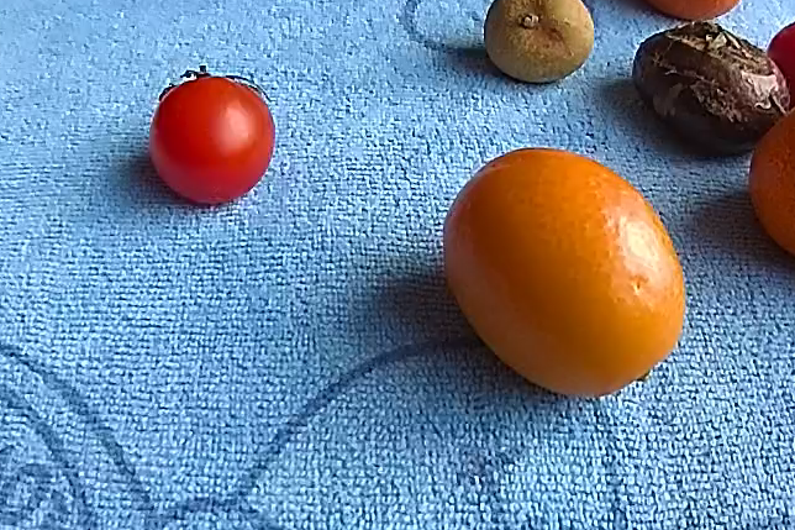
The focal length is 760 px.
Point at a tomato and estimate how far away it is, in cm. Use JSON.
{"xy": [212, 141], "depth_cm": 14.6}
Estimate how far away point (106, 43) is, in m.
0.194
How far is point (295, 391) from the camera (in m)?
0.131
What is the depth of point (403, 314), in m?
0.139
